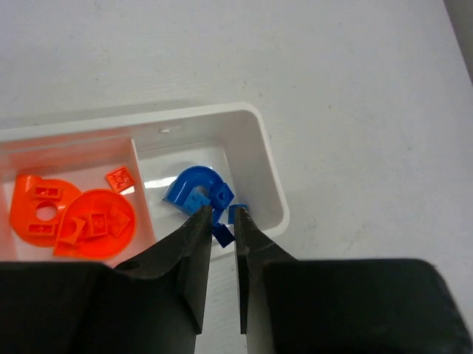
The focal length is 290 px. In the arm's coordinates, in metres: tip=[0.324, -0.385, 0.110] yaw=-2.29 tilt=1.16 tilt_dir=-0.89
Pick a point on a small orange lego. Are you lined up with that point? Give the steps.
Small orange lego: pixel (120, 180)
Where the gripper would land if lowered straight down: (187, 227)
Gap right in the image ≈ -0.055 m
Gap up in the image ≈ 0.034 m
Image right, in the arm's axes = (cos(yaw), sin(yaw)) = (cos(-2.29), sin(-2.29)) = (-0.659, -0.752)
Image up, in the arm's axes = (-sin(yaw), cos(yaw)) = (0.752, -0.659)
Move = gap right × image right + gap up × image up = -0.055 × (-0.659, -0.752) + 0.034 × (0.752, -0.659) = (0.062, 0.019) m
Target = tip + move = (0.324, -0.385) + (0.062, 0.019) = (0.386, -0.366) m
Length of the move = √(0.062² + 0.019²) = 0.065 m
Lined up (within 0.02 m)? 0.065 ≥ 0.02, so no
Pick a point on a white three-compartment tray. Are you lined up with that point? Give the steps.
White three-compartment tray: pixel (219, 136)
Where the gripper would land if lowered straight down: (187, 227)
Gap right in the image ≈ 0.019 m
Gap up in the image ≈ 0.075 m
Image right, in the arm's axes = (cos(yaw), sin(yaw)) = (cos(-2.29), sin(-2.29)) = (-0.659, -0.752)
Image up, in the arm's axes = (-sin(yaw), cos(yaw)) = (0.752, -0.659)
Move = gap right × image right + gap up × image up = 0.019 × (-0.659, -0.752) + 0.075 × (0.752, -0.659) = (0.044, -0.064) m
Target = tip + move = (0.324, -0.385) + (0.044, -0.064) = (0.368, -0.449) m
Length of the move = √(0.044² + (-0.064)²) = 0.078 m
Lined up (within 0.02 m)? 0.078 ≥ 0.02, so no
